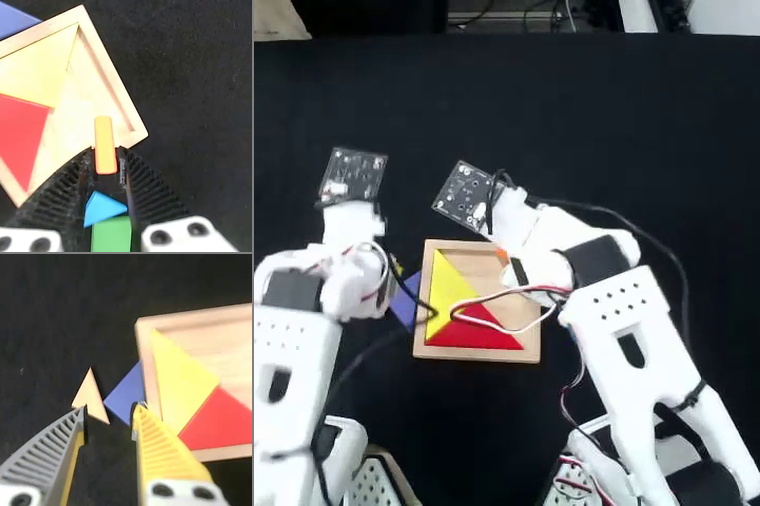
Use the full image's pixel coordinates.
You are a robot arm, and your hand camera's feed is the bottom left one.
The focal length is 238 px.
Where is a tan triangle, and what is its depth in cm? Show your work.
Position in the image: (91, 397)
Edge pixels: (71, 405), (100, 395)
Apparent size = √((100 − 71)² + (405 − 395)²) = 31 px
True size ≈ 2.6 cm
Depth = focal length × true size ÷ apparent size = 238 × 2.6 ÷ 31 = 20.0 cm
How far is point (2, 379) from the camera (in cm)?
20.5
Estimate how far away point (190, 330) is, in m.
0.20
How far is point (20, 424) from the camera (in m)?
0.20
